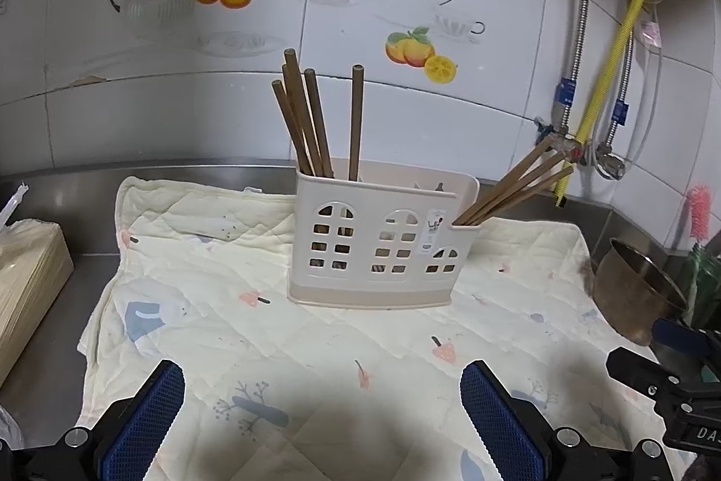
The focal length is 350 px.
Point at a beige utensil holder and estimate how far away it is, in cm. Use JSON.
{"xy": [379, 241], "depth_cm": 32.4}
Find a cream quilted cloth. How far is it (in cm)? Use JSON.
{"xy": [323, 464], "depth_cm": 22.0}
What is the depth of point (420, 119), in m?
0.403
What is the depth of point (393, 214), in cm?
30.5
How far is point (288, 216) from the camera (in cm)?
39.8
